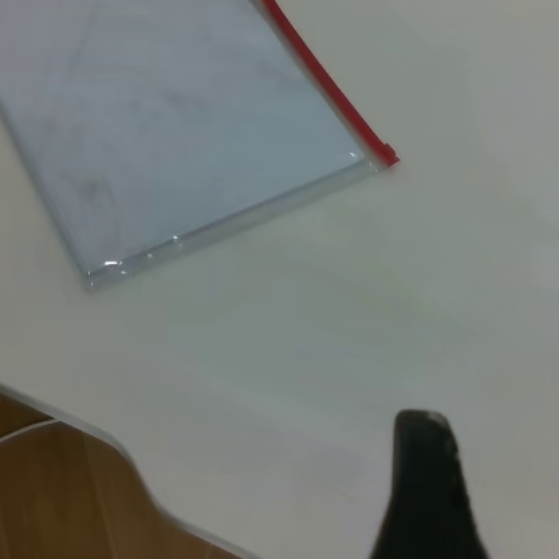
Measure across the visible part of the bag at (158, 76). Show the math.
True size ≈ 23.5 cm
Endpoints: (16, 148), (283, 14)
Apparent size = √((283 − 16)² + (148 − 14)²) = 299 px
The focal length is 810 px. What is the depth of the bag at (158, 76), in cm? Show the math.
Depth = focal length × true size / apparent size = 810 × 23.5 / 299 = 63.7 cm
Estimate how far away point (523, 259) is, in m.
0.558
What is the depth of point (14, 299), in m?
0.512
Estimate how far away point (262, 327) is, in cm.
51.5
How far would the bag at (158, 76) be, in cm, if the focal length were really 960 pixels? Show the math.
Depth = focal length × true size / apparent size = 960 × 23.5 / 299 = 75.5 cm
